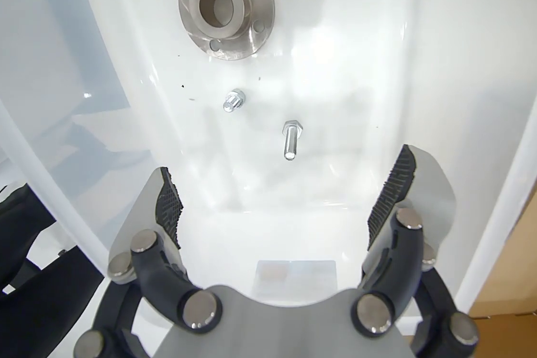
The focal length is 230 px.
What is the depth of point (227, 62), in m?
0.156
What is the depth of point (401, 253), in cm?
7.1
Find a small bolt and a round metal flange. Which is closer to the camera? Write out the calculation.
Small bolt: at (289, 141), depth ≈ 16.7 cm
Round metal flange: at (254, 5), depth ≈ 12.9 cm
Comparison: 12.9 < 16.7
Answer: round metal flange
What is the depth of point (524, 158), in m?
0.072
